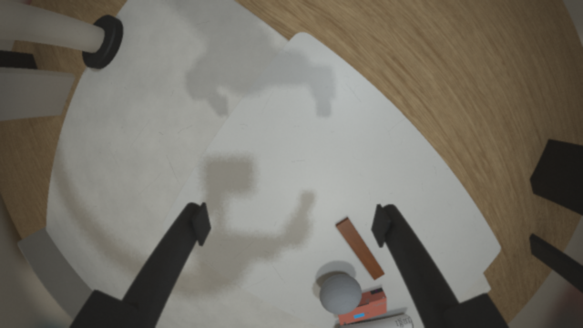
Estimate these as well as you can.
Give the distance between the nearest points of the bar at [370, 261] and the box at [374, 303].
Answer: 27 mm
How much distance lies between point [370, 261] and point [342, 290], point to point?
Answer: 62 mm
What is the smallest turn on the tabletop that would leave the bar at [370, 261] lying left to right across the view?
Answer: 55 degrees
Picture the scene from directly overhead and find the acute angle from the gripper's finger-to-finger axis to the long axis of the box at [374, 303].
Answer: 15 degrees
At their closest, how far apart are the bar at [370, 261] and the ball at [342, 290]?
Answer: 22 mm
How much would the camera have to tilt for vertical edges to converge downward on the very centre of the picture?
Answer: 11 degrees
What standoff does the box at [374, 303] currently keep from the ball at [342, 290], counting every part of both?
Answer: 12 mm
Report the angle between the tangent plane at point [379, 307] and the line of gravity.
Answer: 90 degrees
